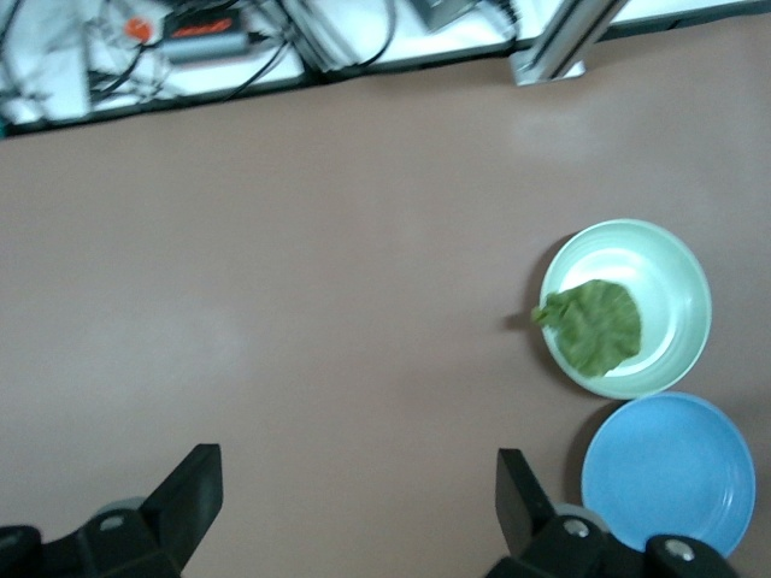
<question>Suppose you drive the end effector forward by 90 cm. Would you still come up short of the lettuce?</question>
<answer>Nope</answer>
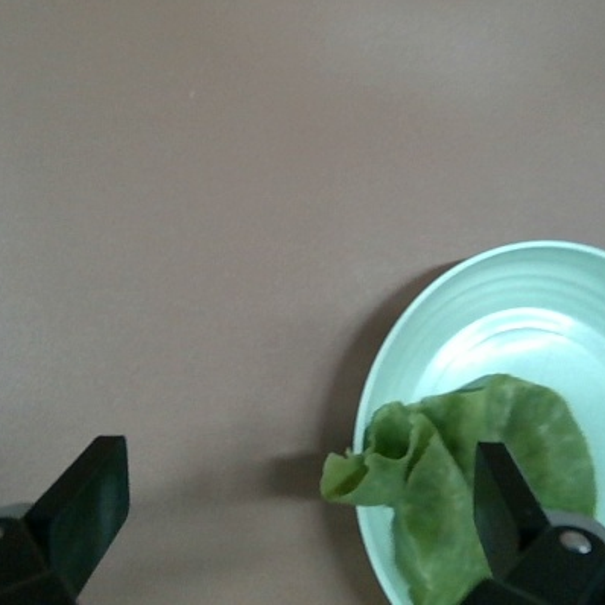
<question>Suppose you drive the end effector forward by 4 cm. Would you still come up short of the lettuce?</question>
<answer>Yep</answer>
